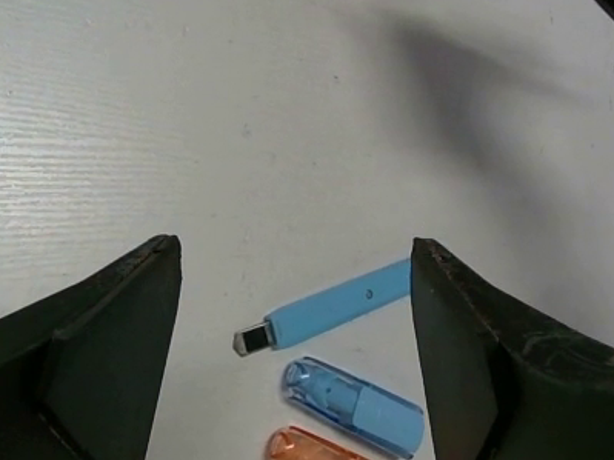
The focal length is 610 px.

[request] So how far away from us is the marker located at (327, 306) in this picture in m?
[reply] 0.293 meters.
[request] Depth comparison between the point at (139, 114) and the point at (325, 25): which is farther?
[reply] The point at (325, 25).
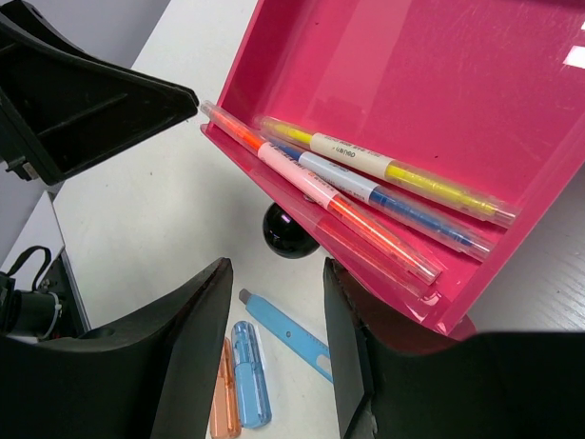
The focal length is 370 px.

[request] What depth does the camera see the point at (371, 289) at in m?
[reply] 0.134 meters.
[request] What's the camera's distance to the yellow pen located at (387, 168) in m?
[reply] 0.154 meters.
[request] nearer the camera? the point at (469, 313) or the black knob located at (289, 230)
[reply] The black knob located at (289, 230).
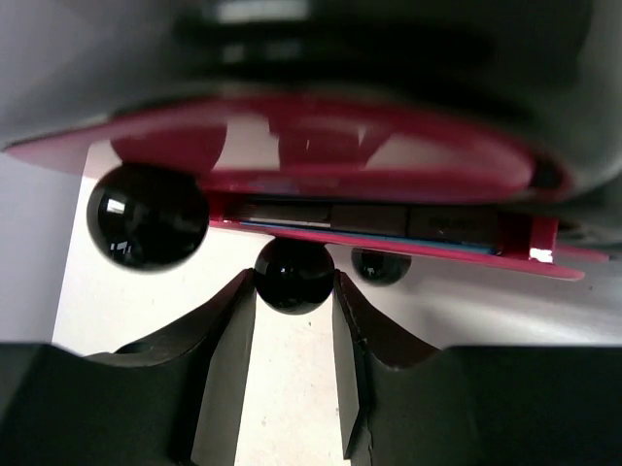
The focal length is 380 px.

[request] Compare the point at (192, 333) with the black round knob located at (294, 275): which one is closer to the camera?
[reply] The point at (192, 333).
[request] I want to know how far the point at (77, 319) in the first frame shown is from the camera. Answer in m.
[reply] 0.093 meters.
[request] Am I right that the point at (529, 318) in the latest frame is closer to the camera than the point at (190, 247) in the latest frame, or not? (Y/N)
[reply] N.
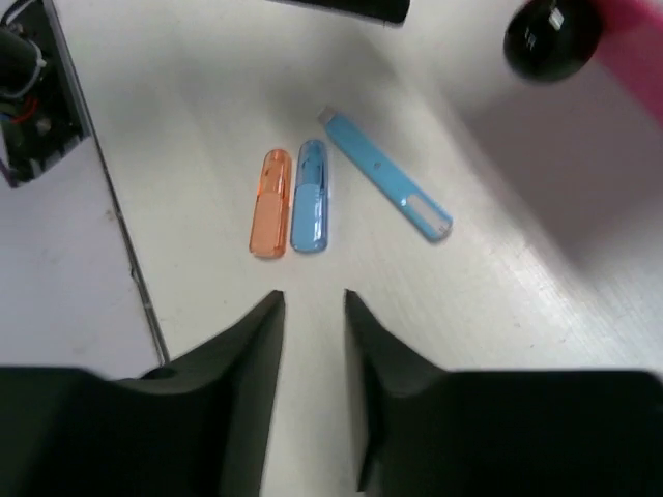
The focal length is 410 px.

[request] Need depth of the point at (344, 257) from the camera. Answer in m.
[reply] 0.294 meters.
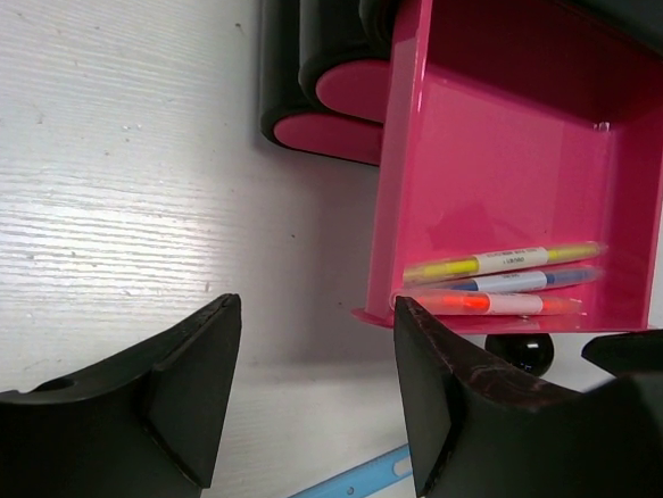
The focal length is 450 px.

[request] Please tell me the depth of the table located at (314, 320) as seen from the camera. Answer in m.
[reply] 0.295 meters.
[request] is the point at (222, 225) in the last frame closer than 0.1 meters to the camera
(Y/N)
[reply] N.
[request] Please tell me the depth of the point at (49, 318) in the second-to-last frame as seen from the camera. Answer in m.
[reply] 0.388 meters.
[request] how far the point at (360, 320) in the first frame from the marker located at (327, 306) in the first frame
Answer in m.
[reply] 0.028 meters.
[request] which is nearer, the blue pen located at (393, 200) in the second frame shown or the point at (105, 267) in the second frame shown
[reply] The blue pen located at (393, 200) in the second frame shown.
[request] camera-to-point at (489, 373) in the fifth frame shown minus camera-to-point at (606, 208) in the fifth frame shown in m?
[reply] -0.175 meters.
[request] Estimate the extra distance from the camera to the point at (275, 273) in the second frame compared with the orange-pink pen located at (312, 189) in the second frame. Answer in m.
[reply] 0.171 meters.
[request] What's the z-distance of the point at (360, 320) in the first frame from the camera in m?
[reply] 0.312 meters.
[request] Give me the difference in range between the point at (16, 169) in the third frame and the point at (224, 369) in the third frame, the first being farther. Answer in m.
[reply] 0.509 meters.
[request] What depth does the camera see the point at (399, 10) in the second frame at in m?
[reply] 0.165 meters.
